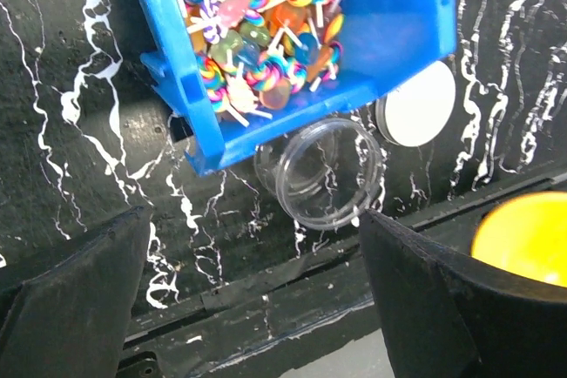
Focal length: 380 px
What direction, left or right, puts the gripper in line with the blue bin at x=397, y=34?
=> That's right.
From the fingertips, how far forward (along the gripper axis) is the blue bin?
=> Still 12.8 centimeters.
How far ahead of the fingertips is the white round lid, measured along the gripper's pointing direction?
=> 18.5 centimeters from the fingertips.
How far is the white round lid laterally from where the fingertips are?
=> Something like 14.7 centimeters to the right.
